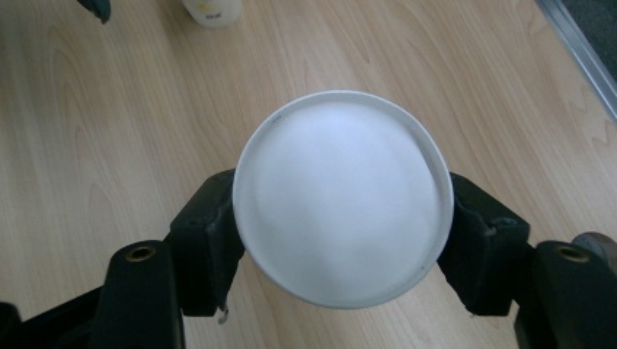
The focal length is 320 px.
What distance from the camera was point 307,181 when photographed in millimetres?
80

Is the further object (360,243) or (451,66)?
(451,66)

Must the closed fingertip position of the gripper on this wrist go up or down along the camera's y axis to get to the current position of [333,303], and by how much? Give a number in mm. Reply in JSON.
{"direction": "down", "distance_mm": 24}

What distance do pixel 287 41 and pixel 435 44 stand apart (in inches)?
5.83

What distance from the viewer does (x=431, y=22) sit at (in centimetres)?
31.9

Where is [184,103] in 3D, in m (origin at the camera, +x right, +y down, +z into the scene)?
(-0.118, -0.067, 0.301)

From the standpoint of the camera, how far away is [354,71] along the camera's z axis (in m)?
0.308

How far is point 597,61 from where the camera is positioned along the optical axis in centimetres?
30.9

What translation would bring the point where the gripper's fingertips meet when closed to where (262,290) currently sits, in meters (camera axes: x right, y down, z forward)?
(-0.047, 0.091, 0.154)

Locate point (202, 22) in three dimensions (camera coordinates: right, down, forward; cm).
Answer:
(-10.3, -15.0, 31.0)

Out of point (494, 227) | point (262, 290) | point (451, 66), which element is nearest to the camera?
point (494, 227)

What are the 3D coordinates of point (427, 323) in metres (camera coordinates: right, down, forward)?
(0.099, 0.124, 0.260)

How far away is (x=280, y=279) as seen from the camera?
7.6 centimetres

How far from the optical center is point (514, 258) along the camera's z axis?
0.225 feet

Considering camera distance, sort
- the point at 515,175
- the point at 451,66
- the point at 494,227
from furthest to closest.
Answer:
the point at 451,66 > the point at 515,175 > the point at 494,227

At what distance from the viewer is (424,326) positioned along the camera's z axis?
0.852 ft

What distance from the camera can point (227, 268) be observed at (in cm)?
7.7

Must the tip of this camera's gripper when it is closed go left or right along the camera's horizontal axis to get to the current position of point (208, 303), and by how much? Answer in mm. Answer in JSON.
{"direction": "left", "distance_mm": 31}

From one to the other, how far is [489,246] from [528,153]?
10.98 inches

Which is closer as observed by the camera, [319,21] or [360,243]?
[360,243]

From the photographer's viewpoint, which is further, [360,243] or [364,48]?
[364,48]

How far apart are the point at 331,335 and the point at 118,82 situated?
305 millimetres

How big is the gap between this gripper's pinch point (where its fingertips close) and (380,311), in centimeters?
19.2

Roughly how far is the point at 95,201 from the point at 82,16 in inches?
7.64

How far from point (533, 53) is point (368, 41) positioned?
164mm

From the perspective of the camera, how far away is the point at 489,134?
294mm

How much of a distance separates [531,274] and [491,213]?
0.014 m
